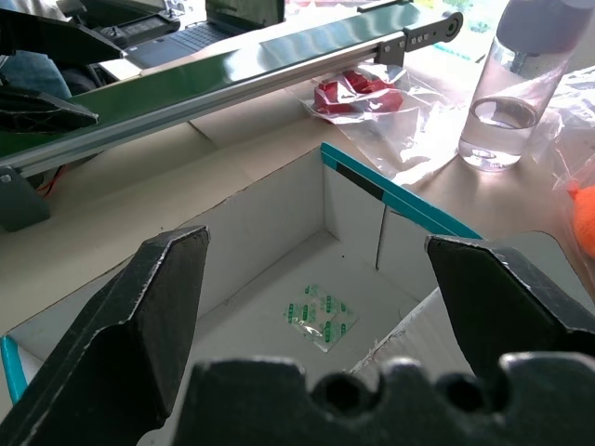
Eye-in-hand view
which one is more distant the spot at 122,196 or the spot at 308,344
the spot at 122,196

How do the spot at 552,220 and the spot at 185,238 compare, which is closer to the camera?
the spot at 185,238

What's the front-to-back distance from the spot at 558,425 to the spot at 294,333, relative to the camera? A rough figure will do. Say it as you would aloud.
twenty-one centimetres

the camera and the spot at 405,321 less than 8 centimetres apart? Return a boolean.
false

